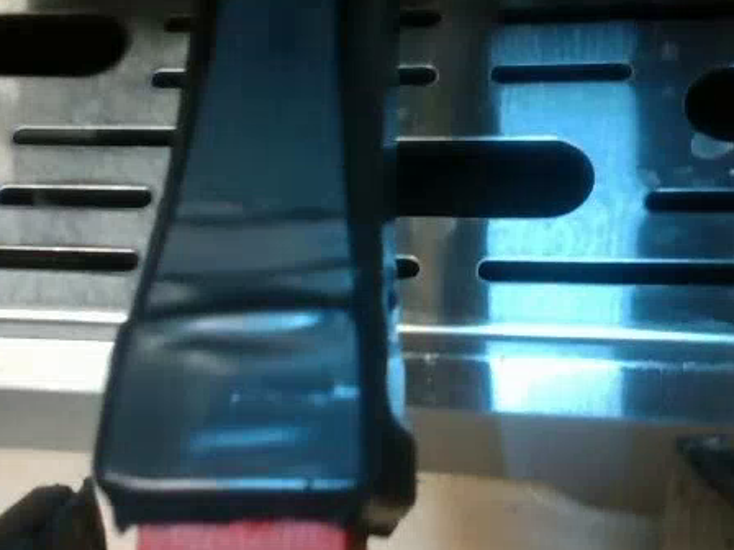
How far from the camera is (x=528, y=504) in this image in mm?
235

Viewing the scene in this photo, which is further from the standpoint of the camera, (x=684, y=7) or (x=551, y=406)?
(x=684, y=7)

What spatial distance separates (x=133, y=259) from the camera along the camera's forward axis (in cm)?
21.7

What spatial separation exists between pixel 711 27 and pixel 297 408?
16.3cm

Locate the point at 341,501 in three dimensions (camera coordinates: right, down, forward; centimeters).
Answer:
(-0.2, 2.0, 8.6)

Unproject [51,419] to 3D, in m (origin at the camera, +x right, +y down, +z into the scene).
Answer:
(-0.070, 0.032, 0.222)

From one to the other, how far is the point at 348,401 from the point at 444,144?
0.133m

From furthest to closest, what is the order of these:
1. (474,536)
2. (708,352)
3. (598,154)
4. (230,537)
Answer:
(474,536), (598,154), (708,352), (230,537)

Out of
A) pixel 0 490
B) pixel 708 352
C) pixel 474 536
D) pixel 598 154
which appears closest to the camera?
pixel 708 352

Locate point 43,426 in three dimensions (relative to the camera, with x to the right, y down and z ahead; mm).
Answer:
(-73, 34, 225)

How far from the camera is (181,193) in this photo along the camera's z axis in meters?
0.103

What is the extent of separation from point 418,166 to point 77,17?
0.095m

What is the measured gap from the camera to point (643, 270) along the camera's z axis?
0.196m

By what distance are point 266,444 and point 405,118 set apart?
0.140 metres

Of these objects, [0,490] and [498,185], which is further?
[0,490]

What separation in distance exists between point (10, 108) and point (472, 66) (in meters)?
0.108

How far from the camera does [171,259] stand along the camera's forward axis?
3.90 inches

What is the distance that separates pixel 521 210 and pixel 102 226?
91 mm

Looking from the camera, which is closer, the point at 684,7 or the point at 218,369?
the point at 218,369

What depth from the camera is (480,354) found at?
19.5 cm

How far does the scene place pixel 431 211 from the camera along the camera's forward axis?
0.216 m

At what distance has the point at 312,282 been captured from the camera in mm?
95

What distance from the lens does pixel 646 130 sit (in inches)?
8.20
